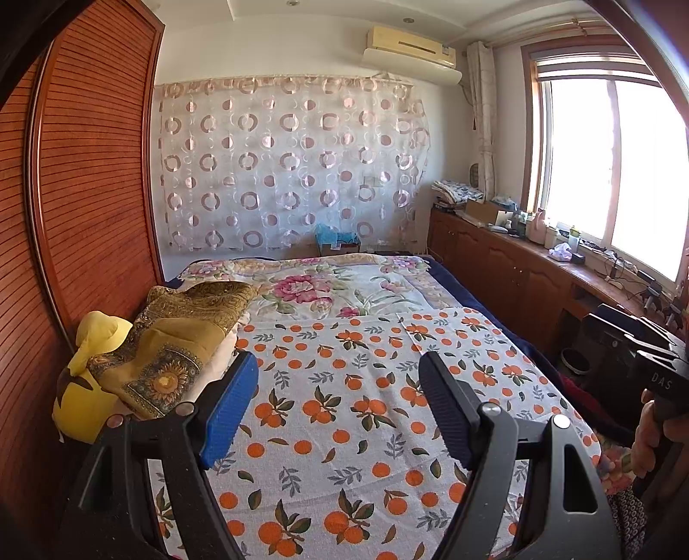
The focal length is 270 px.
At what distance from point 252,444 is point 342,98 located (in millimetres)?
2116

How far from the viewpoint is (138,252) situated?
2.873 ft

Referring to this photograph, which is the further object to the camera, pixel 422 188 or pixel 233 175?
pixel 422 188

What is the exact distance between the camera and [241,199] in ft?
5.97

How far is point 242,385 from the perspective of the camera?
98mm

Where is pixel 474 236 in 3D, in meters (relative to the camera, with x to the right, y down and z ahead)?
(0.953, -0.368, 1.655)

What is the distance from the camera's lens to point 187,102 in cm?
137.3

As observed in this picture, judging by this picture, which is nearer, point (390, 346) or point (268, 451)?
point (268, 451)

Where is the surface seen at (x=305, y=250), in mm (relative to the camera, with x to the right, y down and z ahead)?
(-260, -307, 2094)

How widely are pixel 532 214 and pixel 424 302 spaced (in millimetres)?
1198

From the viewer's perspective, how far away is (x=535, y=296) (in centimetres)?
117.1

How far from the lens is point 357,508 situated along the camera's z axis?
194 mm

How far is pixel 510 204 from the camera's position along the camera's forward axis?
157.5cm

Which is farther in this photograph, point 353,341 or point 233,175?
point 233,175

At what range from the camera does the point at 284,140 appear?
1698mm

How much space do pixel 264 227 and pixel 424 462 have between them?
1953mm

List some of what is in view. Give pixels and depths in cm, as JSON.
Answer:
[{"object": "orange-print cloth", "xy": [366, 414], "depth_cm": 30.8}]

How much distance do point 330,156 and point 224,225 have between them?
969 millimetres
